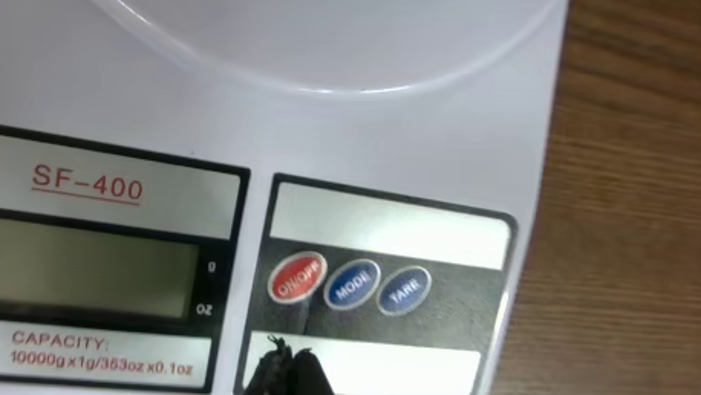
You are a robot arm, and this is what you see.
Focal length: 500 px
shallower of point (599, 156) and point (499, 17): point (499, 17)
